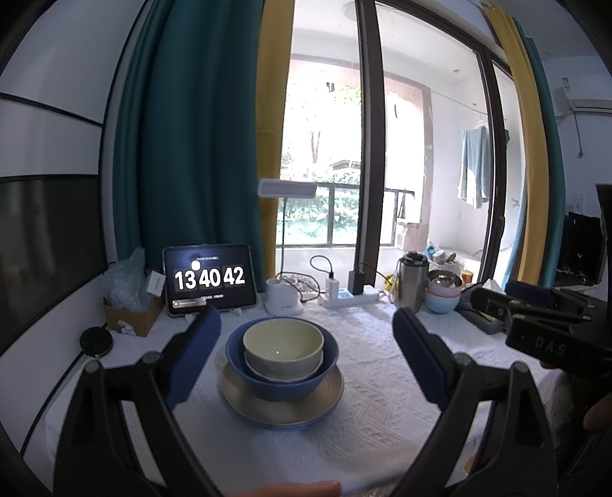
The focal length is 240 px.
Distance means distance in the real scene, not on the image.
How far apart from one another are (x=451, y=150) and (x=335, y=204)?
1.547 meters

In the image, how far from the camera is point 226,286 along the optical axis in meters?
0.585

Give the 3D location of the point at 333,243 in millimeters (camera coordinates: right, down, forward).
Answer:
(298, -34, 2374)

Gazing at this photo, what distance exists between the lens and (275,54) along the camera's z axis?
48.8 centimetres

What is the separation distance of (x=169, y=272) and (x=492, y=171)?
1.492 meters

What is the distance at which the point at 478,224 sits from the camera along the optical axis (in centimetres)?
208.1

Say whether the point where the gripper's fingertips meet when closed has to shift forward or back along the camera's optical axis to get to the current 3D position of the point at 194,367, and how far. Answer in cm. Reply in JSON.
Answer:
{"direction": "back", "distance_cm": 4.6}

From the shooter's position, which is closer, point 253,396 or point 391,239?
point 253,396

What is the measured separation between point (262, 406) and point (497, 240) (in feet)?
4.391

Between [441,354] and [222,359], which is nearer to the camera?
[441,354]

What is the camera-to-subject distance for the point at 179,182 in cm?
54.0

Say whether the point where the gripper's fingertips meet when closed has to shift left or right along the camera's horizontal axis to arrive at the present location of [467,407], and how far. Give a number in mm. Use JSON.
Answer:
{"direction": "right", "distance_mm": 51}

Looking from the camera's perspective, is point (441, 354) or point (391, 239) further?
point (391, 239)

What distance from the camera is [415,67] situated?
73.14 inches

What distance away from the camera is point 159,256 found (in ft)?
1.933

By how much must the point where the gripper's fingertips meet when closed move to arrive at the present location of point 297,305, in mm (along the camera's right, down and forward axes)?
(-18, 128, 504)

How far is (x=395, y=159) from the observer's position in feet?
7.098

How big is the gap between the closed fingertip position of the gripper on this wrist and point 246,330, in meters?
0.258

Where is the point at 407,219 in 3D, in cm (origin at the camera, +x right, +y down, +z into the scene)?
(116.4, -31.0, 245.7)

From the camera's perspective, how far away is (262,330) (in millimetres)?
354

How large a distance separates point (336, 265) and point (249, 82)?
1.848 meters

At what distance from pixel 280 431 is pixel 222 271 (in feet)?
1.418

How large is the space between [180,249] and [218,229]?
0.395ft

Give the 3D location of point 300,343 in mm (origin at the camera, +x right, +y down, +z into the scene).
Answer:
(-6, 153, 347)

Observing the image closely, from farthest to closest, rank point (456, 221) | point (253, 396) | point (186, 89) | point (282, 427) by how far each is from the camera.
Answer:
point (456, 221) > point (186, 89) > point (253, 396) > point (282, 427)

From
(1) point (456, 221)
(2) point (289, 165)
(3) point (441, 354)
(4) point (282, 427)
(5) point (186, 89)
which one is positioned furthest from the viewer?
(1) point (456, 221)

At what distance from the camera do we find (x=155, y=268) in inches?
23.53
